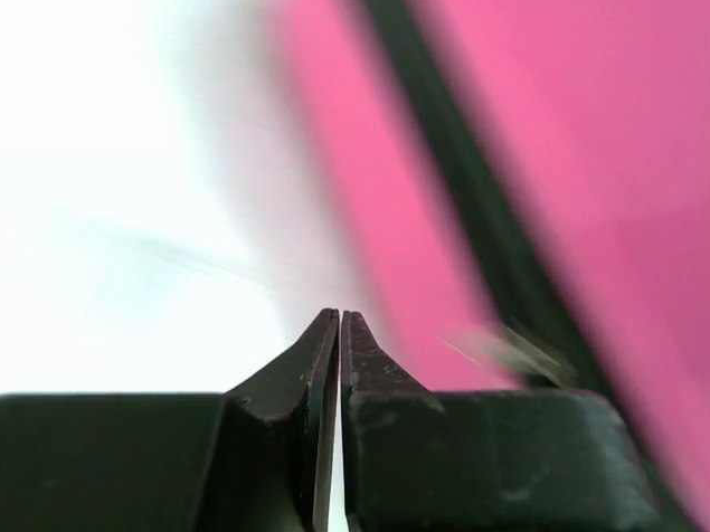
- more remote of point (338, 277) and the blurred pink shell @ (624, 164): Point (338, 277)
- nearest to cam (point (558, 248)|point (132, 60)): Point (558, 248)
- depth diff point (53, 243) - point (308, 515): 137 millimeters
- depth at point (153, 266): 232 millimeters
- measured depth of point (651, 73): 124 millimeters
- real distance the blurred pink shell @ (624, 164) to point (338, 277): 181 millimeters
